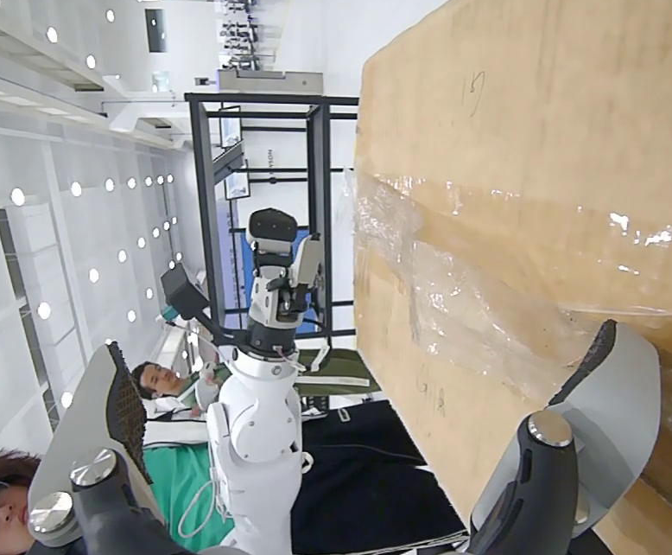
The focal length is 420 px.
Q: Estimate how far from the lens the point at (313, 424) is.
a: 4099 millimetres
b: 2515 millimetres
c: 947 millimetres
d: 1543 millimetres
A: c
Q: the camera and the point at (418, 494) more than 1000 millimetres apart?
a: No
b: Yes
A: a
Q: How far from the camera would you say the point at (326, 493) is?
a: 848 millimetres
b: 8327 millimetres
c: 1815 millimetres
d: 3888 millimetres
A: a
Q: Estimate how far from the lens the point at (283, 539) is.
a: 285 millimetres
b: 502 millimetres
A: b
